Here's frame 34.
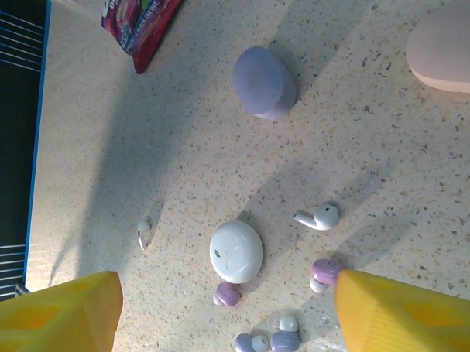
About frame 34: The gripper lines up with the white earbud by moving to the right.
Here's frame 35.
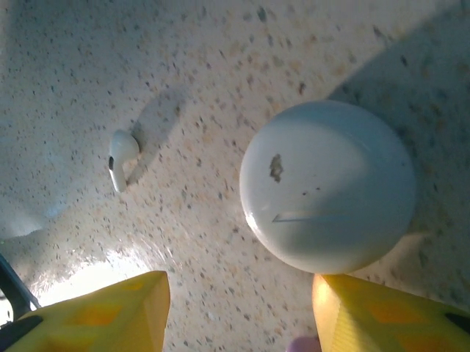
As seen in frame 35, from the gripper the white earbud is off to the left.
